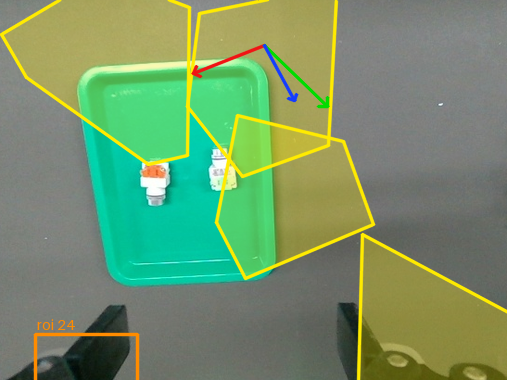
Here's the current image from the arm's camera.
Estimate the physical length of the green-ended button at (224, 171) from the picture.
6.2cm
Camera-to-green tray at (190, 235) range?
57.5cm
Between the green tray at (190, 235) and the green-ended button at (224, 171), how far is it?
12.6cm
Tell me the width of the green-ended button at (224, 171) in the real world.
3.6cm
